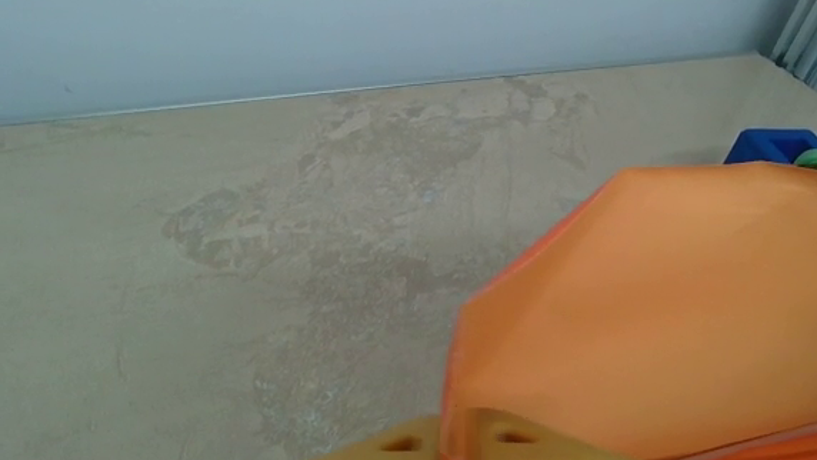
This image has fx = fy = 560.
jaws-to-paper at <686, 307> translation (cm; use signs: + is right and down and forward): (4.8, -0.7, 2.8)
